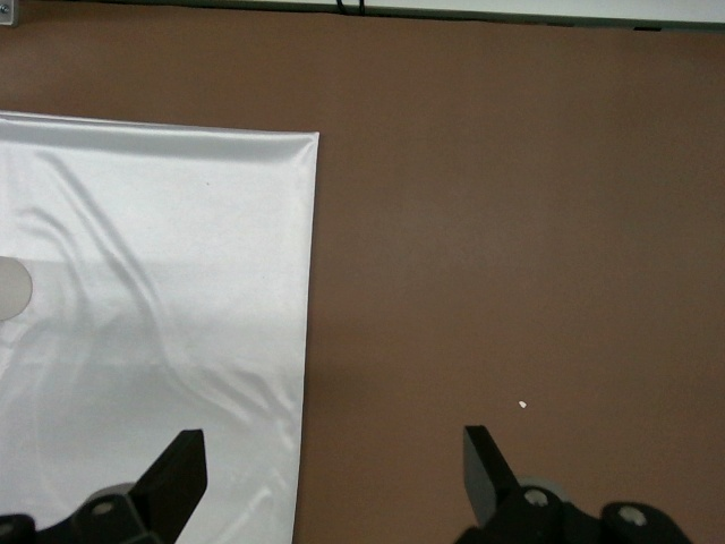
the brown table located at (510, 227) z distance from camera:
0.599 metres.
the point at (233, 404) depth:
0.601 metres.
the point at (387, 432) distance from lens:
0.601 metres.
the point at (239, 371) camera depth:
0.600 metres.
